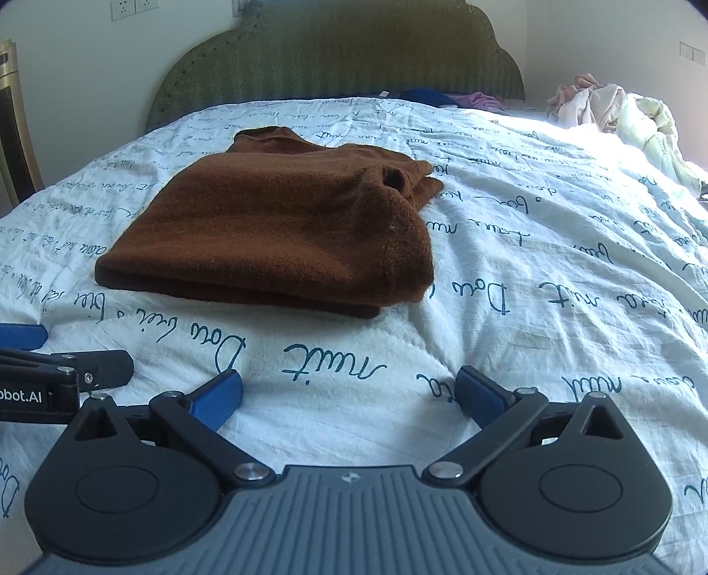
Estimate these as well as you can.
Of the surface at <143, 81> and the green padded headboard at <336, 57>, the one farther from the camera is the green padded headboard at <336, 57>.
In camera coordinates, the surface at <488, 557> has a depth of 1.3 inches.
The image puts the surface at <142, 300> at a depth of 6.7 inches.
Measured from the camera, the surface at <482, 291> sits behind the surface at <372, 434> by 2.0 inches.
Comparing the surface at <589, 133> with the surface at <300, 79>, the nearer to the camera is the surface at <589, 133>.
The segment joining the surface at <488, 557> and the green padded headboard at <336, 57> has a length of 55.5 inches.
